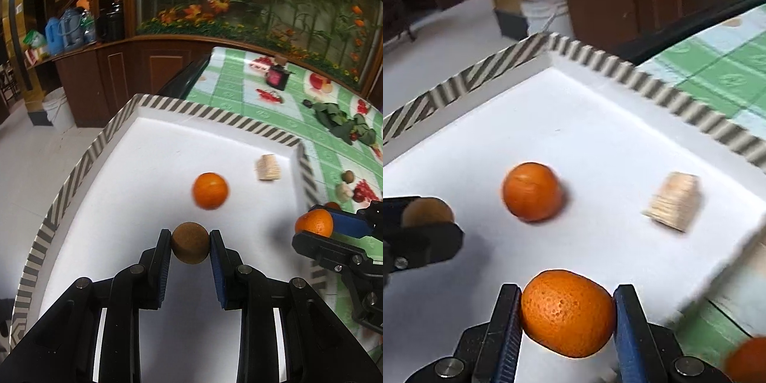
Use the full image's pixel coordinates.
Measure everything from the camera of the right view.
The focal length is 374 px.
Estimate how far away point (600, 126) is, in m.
0.250
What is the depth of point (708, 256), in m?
0.177
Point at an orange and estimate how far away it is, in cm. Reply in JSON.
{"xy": [568, 312], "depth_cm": 10.4}
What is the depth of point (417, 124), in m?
0.258
